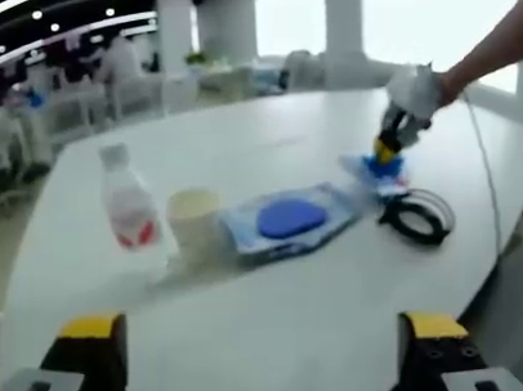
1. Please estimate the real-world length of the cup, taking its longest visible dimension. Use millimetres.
98 mm.
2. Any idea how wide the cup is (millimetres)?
56 mm.
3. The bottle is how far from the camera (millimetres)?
261 mm.
